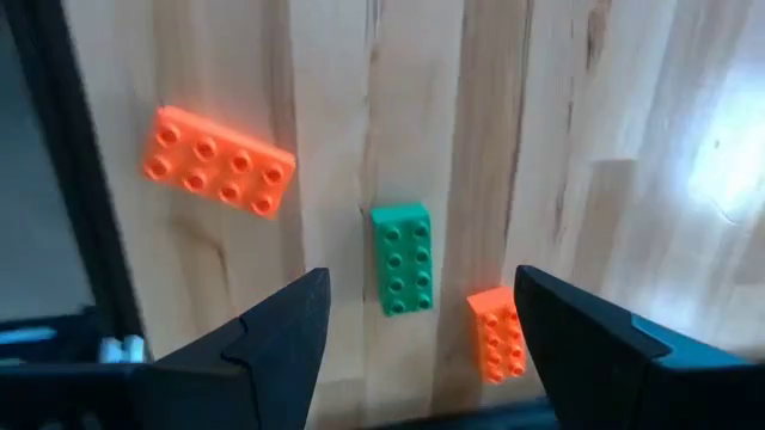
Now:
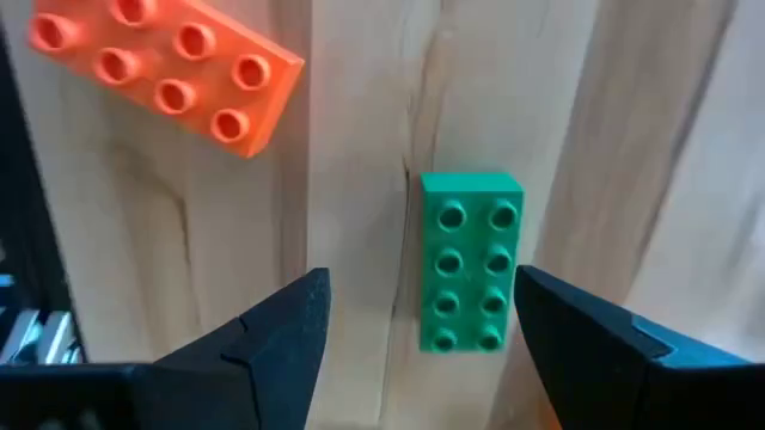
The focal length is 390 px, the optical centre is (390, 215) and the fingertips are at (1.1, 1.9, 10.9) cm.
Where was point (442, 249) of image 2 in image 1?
[389, 254]
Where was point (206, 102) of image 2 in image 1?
[247, 193]
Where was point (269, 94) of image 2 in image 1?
[282, 184]
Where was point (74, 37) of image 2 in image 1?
[171, 168]
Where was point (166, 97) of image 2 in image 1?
[225, 194]
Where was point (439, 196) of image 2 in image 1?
[383, 224]
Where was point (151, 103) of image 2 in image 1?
[215, 198]
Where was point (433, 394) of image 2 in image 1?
[395, 345]
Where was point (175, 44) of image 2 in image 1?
[231, 166]
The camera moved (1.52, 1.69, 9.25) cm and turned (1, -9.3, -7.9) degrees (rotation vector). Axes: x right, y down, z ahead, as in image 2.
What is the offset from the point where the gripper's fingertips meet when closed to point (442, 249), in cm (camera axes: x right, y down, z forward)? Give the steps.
Same point in image 1: (389, 254)
Lens distortion: small
Without the rotation = (389, 254) rotated by (-1, 9.3, 7.9) degrees = (447, 265)
Shift in y = 265 − 249 = 16 px
Pixels from centre = 265 − 215 = 50 px
Depth = (focal length × move down − pixels from centre × move ahead) ÷ shift = (390 × 1.69 − 50 × 9.25) ÷ 16 = (659.1 − 462.5) ÷ 16 = 196.6 ÷ 16 = 12.3 cm
Right of the camera = (x − centre x) × depth ÷ focal length = (442 − 390) × 12.3 ÷ 390 = 1.6 cm
Down from the camera = (y − centre y) × depth ÷ focal length = (249 − 215) × 12.3 ÷ 390 = 1.1 cm
Offset = (right, down, depth) − fingertips = (1.6, 1.1, 12.3) − (1.1, 1.9, 10.9) = (0.5, -0.8, 1.4) cm
Would closing now pinch that exact spot? no
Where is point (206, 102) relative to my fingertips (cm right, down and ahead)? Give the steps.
Same point in image 1: (247, 193)
Lens distortion: small
Without the rotation = (247, 193) rotated by (-1, 9.3, 7.9) degrees = (319, 186)
Shift in x = 319 − 206 = 113 px
Pixels from centre = 319 − 390 = -71 px
Depth = (focal length × move right − pixels from centre × move ahead) ÷ shift = (390 × 1.52 − (-71) × 9.25) ÷ 113 = (592.8 − (-656.75)) ÷ 113 = 1249.55 ÷ 113 = 11.1 cm
Right of the camera = (x − centre x) × depth ÷ focal length = (206 − 390) × 11.1 ÷ 390 = -5.2 cm
Down from the camera = (y − centre y) × depth ÷ focal length = (102 − 215) × 11.1 ÷ 390 = -3.2 cm
Offset = (right, down, depth) − fingertips = (-5.2, -3.2, 11.1) − (1.1, 1.9, 10.9) = (-6.3, -5.1, 0.2) cm
Would closing now pinch that exact spot? no
